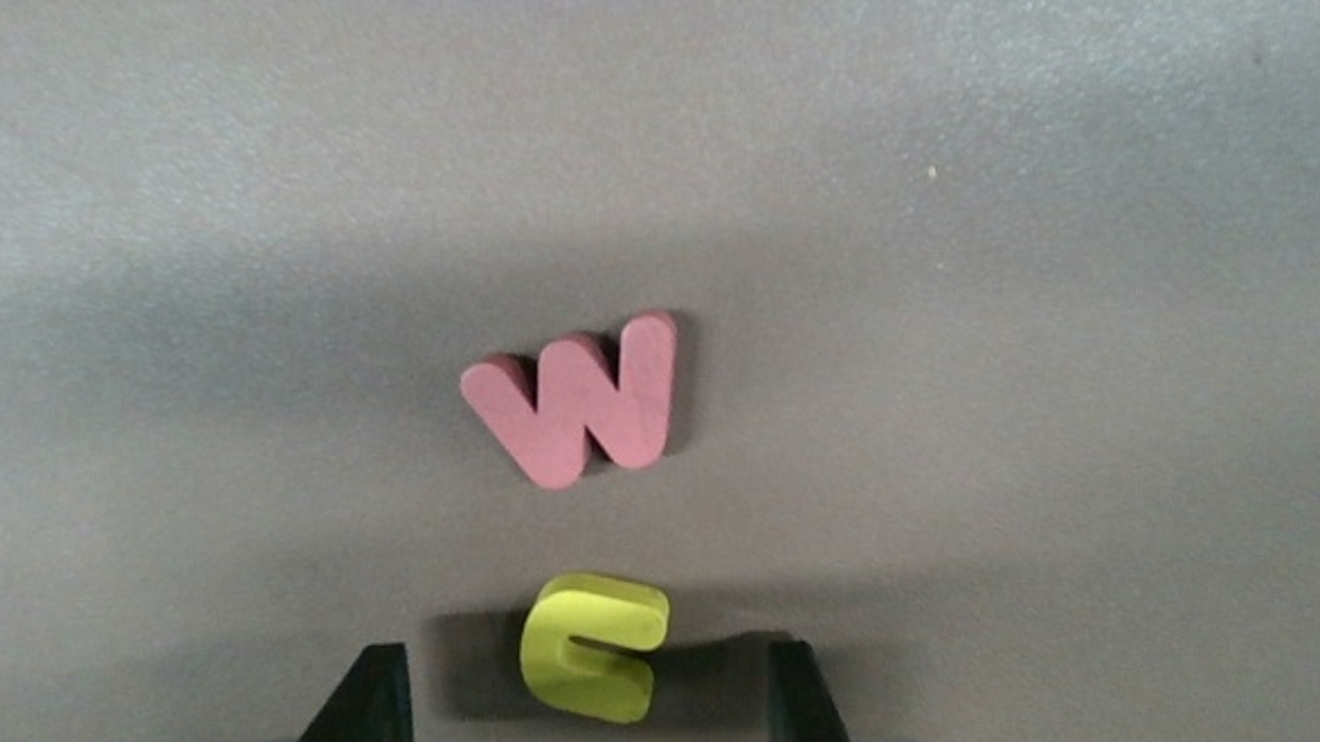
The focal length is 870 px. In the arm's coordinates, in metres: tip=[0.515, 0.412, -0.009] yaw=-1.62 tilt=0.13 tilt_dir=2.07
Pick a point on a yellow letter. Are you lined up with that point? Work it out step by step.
Yellow letter: at (583, 680)
Going straight down, the gripper lands at: (588, 673)
Error right in the picture ≈ 0.001 m
Error up in the picture ≈ 0.005 m
Picture right, in the arm's axes = (cos(yaw), sin(yaw)) = (cos(-1.62), sin(-1.62)) = (-0.049, -0.999)
Picture up, in the arm's axes = (-sin(yaw), cos(yaw)) = (0.999, -0.049)
Move = error right × picture right + error up × picture up = 0.001 × (-0.049, -0.999) + 0.005 × (0.999, -0.049) = (0.005, -0.001) m
Goal = tip + move = (0.515, 0.412) + (0.005, -0.001) = (0.520, 0.411) m
Distance to move = √(0.005² + (-0.001)²) = 0.005 m
Lined up (within 0.02 m)? 0.005 < 0.02, so yes
